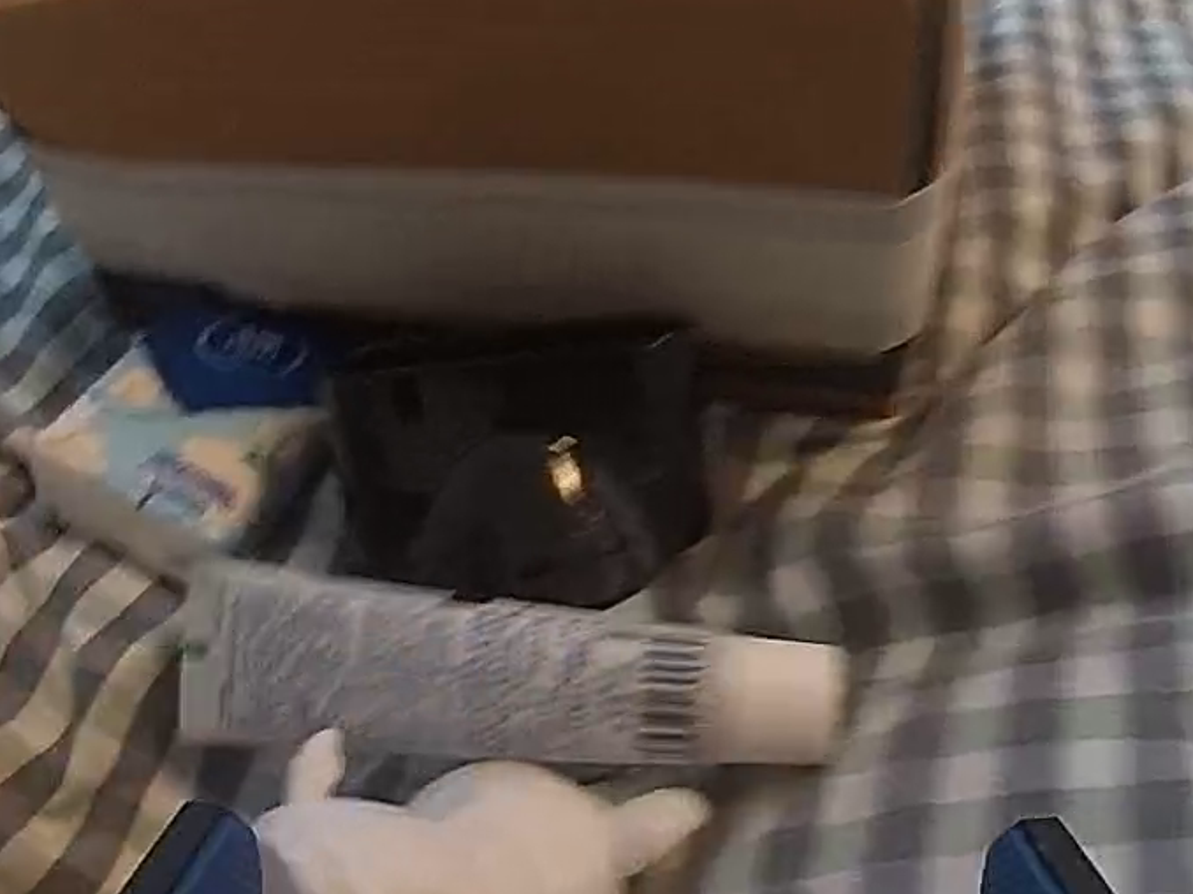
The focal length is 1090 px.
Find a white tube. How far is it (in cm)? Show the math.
Position in the image: (278, 655)
Edges: (507, 755), (515, 602)
Apparent size = √((515 − 507)² + (755 − 602)²) = 153 px
Actual size ≈ 2.5 cm
Distance from the camera = focal length × actual size / apparent size = 1090 × 2.5 / 153 = 17.8 cm
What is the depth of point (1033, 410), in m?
0.215
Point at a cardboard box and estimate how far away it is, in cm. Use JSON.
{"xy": [699, 115], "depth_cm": 17.9}
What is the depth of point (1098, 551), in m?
0.177
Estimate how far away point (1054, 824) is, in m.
0.107
